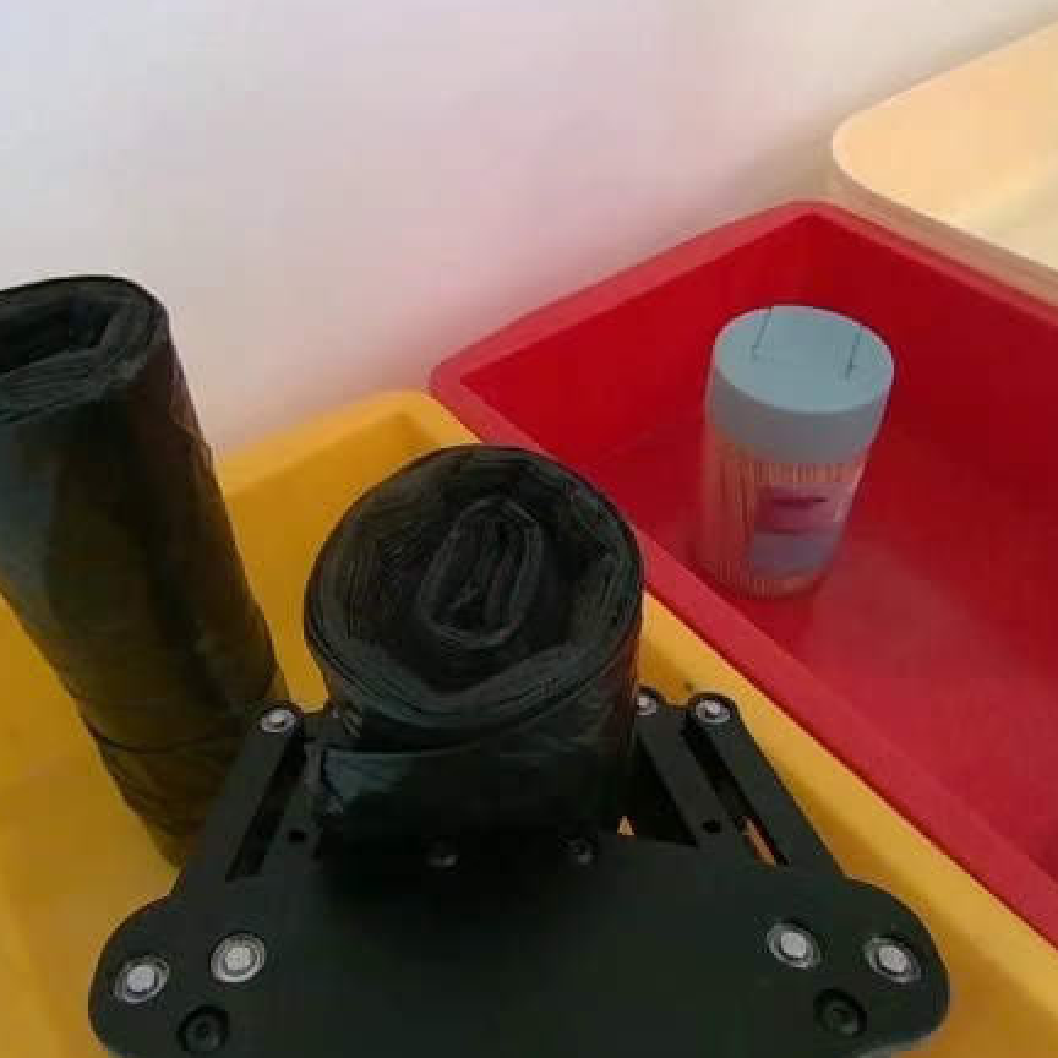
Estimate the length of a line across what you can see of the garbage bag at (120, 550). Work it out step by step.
True size ≈ 4.4 cm
Endpoints: (18, 615), (217, 490)
Size in pixels = sqrt((217 - 18)^2 + (615 - 490)^2) = 235 px
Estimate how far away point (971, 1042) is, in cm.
16.4
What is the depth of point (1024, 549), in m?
0.319
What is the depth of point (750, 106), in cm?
37.5
